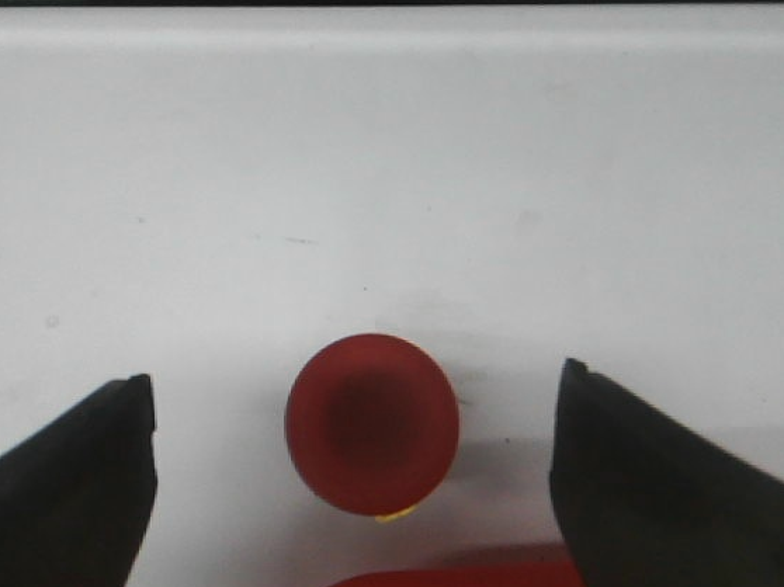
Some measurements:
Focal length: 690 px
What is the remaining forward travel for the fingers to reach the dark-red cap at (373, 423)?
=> About 26 millimeters along the axis.
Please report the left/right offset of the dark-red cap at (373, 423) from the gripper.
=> That's 5 millimeters to the right.
